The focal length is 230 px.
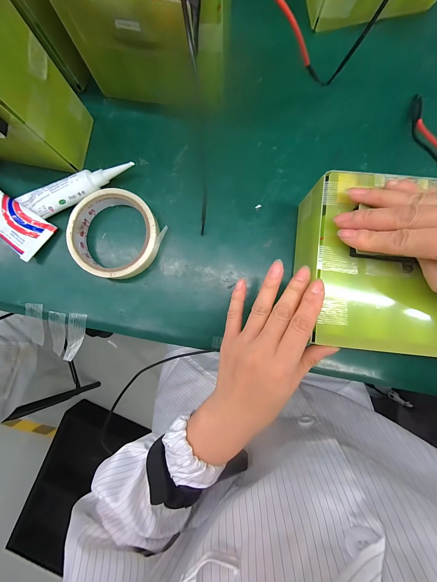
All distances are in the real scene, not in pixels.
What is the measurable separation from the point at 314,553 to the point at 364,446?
15.1 centimetres

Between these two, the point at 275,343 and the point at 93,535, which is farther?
the point at 93,535

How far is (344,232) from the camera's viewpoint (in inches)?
6.84

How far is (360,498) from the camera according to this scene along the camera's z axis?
0.168m

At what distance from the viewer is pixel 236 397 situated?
0.621ft

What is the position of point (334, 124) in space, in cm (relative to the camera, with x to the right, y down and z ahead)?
(13.5, -19.3, 26.8)

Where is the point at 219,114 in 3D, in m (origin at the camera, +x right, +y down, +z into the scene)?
(0.001, -0.204, 0.267)

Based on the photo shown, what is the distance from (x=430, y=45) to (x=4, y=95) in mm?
437

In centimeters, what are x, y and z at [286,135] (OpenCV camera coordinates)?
(7.9, -18.0, 26.8)

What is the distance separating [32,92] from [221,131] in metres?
0.177

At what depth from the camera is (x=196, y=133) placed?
269 mm

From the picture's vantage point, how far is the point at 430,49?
0.872ft

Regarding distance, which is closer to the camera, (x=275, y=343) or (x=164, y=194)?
(x=275, y=343)

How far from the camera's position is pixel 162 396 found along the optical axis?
1.483 feet

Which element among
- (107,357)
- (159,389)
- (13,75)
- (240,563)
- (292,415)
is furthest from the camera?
(107,357)

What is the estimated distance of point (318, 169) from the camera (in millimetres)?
263

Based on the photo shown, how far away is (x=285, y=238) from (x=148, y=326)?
184 mm

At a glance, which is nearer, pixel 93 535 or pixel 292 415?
pixel 93 535

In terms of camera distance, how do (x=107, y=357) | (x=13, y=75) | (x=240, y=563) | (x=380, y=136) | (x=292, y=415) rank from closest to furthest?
1. (x=240, y=563)
2. (x=13, y=75)
3. (x=380, y=136)
4. (x=292, y=415)
5. (x=107, y=357)

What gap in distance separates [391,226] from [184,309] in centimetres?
20.1

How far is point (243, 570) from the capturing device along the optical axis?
145 mm

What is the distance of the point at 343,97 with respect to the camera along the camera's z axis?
0.267m

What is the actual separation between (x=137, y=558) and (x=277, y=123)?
0.444 meters
